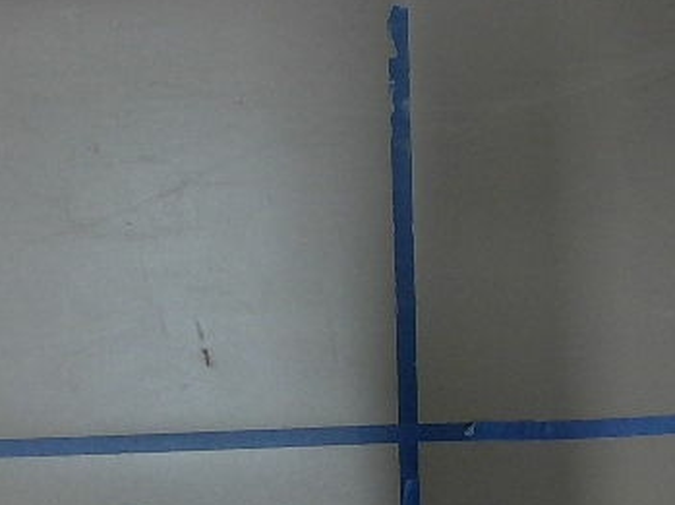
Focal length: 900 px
Depth to pixel (262, 221), please. (Unit: centimetres)

About 45.1 centimetres from the camera.

Tell me the distance between the camera and pixel (271, 476). (Unit: centimetres)

About 47.5 centimetres.

Next, the distance between pixel (267, 287) and pixel (10, 10). (Unit: centimetres)

roughly 18.5 centimetres

